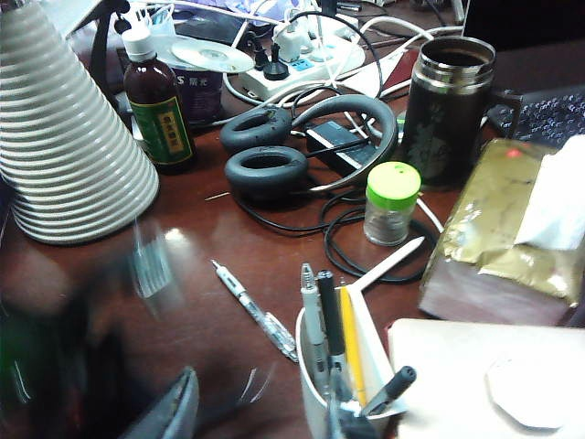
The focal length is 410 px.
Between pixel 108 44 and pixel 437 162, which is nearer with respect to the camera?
pixel 437 162

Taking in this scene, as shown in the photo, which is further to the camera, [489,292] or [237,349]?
[237,349]

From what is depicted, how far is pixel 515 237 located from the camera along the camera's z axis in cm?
32.7

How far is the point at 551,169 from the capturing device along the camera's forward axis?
0.370 meters

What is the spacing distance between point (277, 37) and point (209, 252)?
389mm

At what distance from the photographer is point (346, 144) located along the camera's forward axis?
53.1 centimetres

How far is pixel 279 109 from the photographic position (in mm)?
552

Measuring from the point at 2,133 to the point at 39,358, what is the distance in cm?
28.7

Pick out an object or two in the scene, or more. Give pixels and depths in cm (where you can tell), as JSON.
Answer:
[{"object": "thin white-and-clear pen", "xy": [257, 308]}, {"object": "white ribbed pen holder", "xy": [315, 389]}, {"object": "stubby white pen", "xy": [388, 263], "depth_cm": 42.0}]

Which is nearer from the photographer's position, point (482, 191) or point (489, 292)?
point (489, 292)

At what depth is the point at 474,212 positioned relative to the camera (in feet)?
1.156

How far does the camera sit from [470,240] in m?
0.332

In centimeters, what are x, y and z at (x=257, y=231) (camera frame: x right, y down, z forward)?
(-4.7, 1.6, 47.7)

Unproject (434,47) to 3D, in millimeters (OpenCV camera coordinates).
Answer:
(147, -184, 450)

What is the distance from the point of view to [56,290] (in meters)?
0.431

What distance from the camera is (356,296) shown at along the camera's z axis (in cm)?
29.7

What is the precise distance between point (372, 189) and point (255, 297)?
0.157 meters

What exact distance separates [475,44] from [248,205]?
30.6 cm
